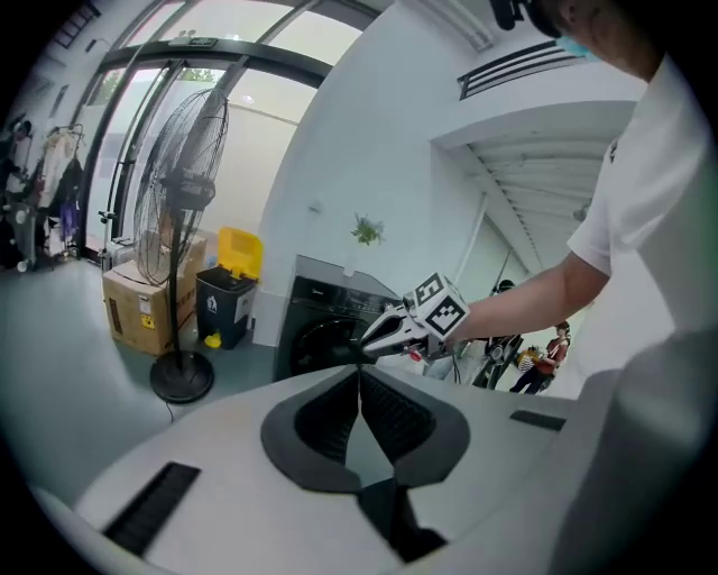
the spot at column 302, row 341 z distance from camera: 0.769 metres
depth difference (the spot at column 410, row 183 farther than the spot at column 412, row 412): 1.344 metres
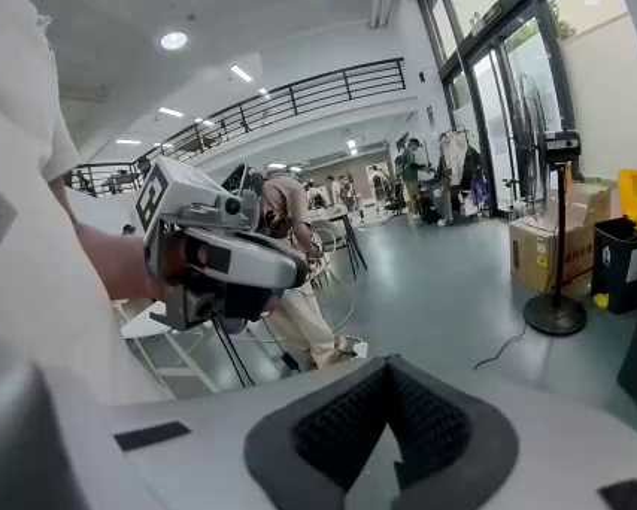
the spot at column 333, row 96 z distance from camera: 4.001 metres
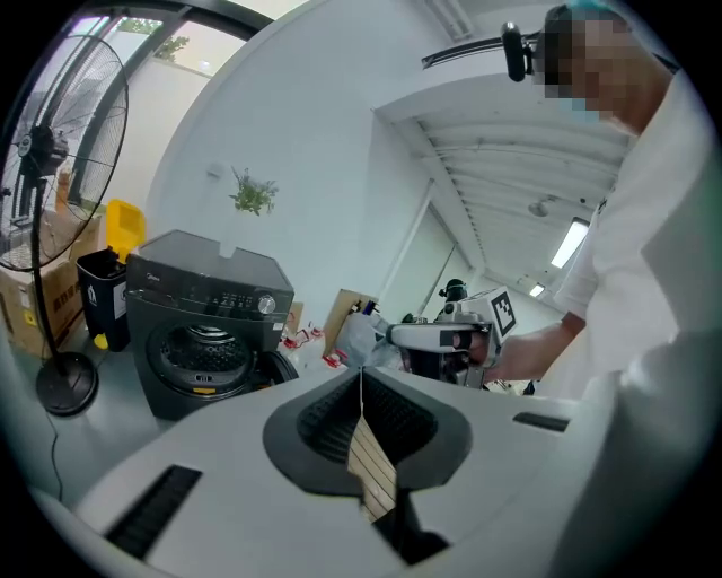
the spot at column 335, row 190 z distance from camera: 1.230 metres
